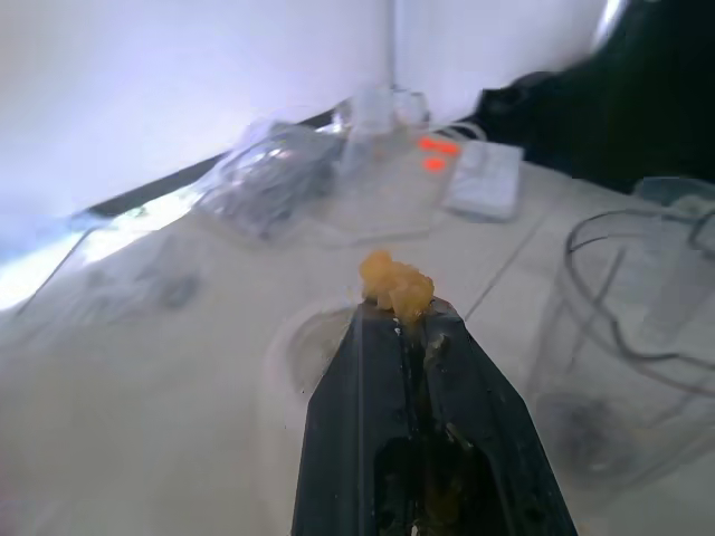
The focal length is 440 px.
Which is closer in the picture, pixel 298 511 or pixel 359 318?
pixel 298 511

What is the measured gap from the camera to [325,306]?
260 mm

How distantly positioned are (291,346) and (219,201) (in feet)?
1.217

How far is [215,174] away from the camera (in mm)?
599

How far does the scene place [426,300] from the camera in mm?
84

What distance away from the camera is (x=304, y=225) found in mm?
554

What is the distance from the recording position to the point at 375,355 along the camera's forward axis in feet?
0.234

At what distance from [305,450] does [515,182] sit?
60.1 cm

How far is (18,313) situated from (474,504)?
1.519 feet

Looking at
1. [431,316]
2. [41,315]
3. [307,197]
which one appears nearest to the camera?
[431,316]

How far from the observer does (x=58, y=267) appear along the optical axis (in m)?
0.432

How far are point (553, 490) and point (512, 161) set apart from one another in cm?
65.4

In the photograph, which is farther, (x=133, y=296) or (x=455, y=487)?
(x=133, y=296)

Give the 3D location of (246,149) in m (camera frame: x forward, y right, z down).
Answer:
(0.631, -0.157, -0.178)

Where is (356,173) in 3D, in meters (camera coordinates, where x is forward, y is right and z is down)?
(0.562, 0.002, -0.127)

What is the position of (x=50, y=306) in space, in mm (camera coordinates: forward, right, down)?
(404, -284, 32)

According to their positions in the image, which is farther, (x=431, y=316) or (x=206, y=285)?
(x=206, y=285)

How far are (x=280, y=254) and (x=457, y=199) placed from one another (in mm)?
237

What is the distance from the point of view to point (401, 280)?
0.285 feet

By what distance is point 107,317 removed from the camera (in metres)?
0.424

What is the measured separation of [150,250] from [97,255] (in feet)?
0.165

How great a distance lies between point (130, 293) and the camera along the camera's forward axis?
1.455ft

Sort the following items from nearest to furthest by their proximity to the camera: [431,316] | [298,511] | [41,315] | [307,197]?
[298,511], [431,316], [41,315], [307,197]
